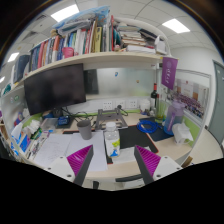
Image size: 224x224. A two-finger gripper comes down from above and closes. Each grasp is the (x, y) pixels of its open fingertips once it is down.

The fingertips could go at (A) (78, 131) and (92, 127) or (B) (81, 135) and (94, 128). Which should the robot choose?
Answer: A

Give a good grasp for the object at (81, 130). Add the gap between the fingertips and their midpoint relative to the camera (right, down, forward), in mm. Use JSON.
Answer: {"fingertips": [[79, 133], [93, 127]], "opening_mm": 90, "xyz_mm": [-148, 104, 470]}

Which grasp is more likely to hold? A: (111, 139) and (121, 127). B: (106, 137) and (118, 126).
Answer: B

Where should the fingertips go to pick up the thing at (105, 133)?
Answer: [[101, 130], [118, 127]]

